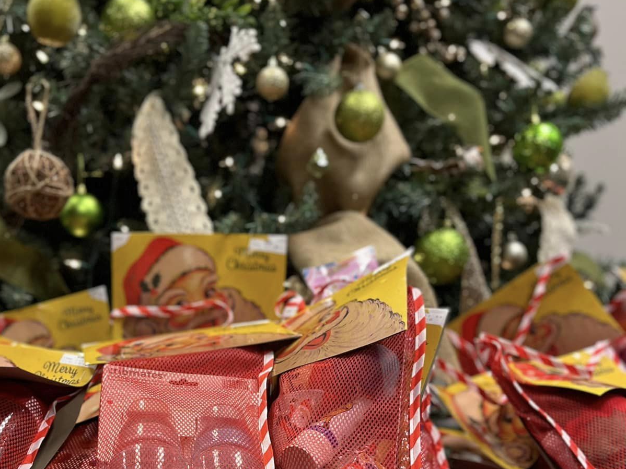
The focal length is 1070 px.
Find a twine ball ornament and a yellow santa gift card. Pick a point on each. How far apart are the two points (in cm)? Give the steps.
Twine ball ornament: pixel (37, 173), depth ≈ 126.7 cm
Yellow santa gift card: pixel (196, 278), depth ≈ 123.6 cm
Gap across the image ≈ 22.8 cm
Depth gap = 126.7 − 123.6 = 3.1 cm
Total distance = √(gap across the image² + depth gap²) = √(22.8² + 3.1²) = 23.0 cm
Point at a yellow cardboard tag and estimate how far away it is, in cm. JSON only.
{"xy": [189, 342], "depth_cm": 98.0}
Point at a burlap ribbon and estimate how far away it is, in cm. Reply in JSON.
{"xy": [344, 155], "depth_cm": 136.3}
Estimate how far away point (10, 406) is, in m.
0.911
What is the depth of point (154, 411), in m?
0.859
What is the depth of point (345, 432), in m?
0.844
